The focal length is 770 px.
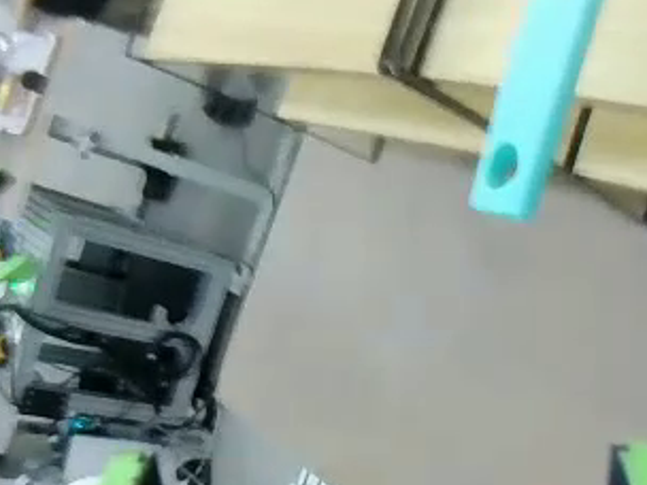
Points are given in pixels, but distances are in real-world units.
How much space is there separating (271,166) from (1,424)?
50.54 inches

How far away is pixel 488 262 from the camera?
31.33 inches

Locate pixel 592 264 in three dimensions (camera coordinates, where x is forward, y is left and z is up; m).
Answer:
(0.703, -0.257, -0.020)

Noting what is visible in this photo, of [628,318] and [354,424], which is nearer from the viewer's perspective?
[628,318]

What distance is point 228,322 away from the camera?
2.676 metres

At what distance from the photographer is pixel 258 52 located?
1.927ft

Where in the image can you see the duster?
(560, 7)

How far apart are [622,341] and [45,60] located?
6.206 ft

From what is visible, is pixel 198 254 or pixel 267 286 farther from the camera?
pixel 198 254

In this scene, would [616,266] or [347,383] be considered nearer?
[616,266]

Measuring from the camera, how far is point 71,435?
8.008ft

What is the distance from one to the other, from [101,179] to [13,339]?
1.346m

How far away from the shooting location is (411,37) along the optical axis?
436 millimetres

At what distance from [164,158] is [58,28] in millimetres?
528

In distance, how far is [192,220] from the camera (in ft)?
9.937

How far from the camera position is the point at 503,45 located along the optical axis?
1.309 ft

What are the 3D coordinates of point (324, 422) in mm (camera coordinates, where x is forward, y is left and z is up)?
(924, -1, -220)

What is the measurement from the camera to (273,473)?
2.311 m
